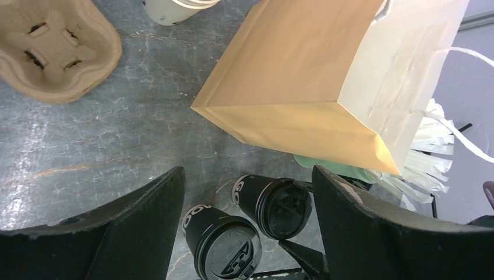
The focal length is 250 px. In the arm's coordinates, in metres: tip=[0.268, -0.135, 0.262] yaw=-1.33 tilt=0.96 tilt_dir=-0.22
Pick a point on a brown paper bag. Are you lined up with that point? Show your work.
Brown paper bag: at (320, 86)
Spot straight below the gripper: (154, 146)
Offset right in the picture ≈ 0.061 m
Offset up in the picture ≈ 0.056 m
Picture right, in the arm's axes = (cos(yaw), sin(yaw)) = (cos(-1.33), sin(-1.33)) = (0.238, -0.971)
Picture up, in the arm's axes = (-sin(yaw), cos(yaw)) = (0.971, 0.238)
Move = offset right × picture right + offset up × picture up = 0.061 × (0.238, -0.971) + 0.056 × (0.971, 0.238) = (0.069, -0.046) m
Goal = tip + move = (0.268, -0.135) + (0.069, -0.046) = (0.337, -0.181) m
Distance to move = √(0.069² + (-0.046)²) = 0.083 m
Lined up (within 0.02 m)? 0.083 ≥ 0.02, so no
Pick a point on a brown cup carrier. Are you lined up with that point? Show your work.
Brown cup carrier: at (60, 46)
Spot straight below the gripper: (154, 146)
Offset right in the picture ≈ -0.101 m
Offset up in the picture ≈ 0.116 m
Picture right, in the arm's axes = (cos(yaw), sin(yaw)) = (cos(-1.33), sin(-1.33)) = (0.238, -0.971)
Picture up, in the arm's axes = (-sin(yaw), cos(yaw)) = (0.971, 0.238)
Move = offset right × picture right + offset up × picture up = -0.101 × (0.238, -0.971) + 0.116 × (0.971, 0.238) = (0.089, 0.126) m
Goal = tip + move = (0.268, -0.135) + (0.089, 0.126) = (0.357, -0.009) m
Distance to move = √(0.089² + 0.126²) = 0.154 m
Lined up (within 0.02 m)? 0.154 ≥ 0.02, so no
